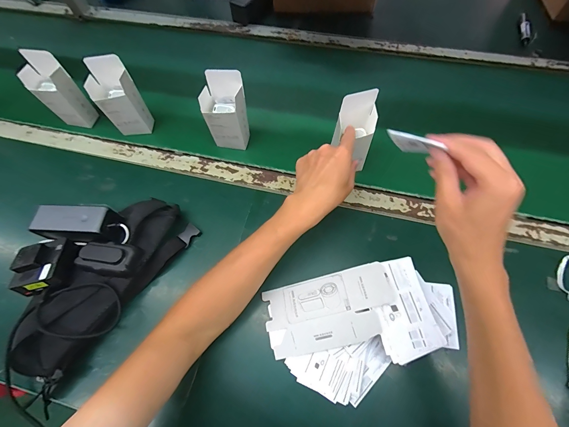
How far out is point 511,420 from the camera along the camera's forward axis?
25.9 centimetres

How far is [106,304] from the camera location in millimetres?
419

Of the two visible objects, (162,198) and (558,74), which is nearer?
(162,198)

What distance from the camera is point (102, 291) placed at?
432 millimetres

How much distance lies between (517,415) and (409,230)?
0.889 ft

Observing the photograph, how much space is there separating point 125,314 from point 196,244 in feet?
0.491

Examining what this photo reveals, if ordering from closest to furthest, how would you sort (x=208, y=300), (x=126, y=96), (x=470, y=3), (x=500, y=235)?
(x=500, y=235) → (x=208, y=300) → (x=126, y=96) → (x=470, y=3)

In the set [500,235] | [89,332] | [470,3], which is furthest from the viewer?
[470,3]

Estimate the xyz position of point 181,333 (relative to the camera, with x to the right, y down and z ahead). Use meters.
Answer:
(-0.128, 0.150, 0.351)

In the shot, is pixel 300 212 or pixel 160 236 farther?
pixel 160 236

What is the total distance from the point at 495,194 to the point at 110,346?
1.794 ft

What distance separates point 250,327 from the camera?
42.9 centimetres

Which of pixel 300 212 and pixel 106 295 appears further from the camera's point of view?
pixel 106 295

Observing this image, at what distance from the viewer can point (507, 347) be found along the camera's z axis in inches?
10.57

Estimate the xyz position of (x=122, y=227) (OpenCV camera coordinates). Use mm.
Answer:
(-266, 23, 460)

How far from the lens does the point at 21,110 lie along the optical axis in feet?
2.131

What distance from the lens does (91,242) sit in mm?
458

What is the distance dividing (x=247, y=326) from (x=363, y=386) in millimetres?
184

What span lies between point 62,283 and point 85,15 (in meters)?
0.794

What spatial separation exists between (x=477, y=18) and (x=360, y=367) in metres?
0.960

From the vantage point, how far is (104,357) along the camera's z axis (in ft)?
1.432

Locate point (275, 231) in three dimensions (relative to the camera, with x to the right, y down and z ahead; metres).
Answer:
(-0.012, 0.025, 0.383)

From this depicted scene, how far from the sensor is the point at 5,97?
0.654 m
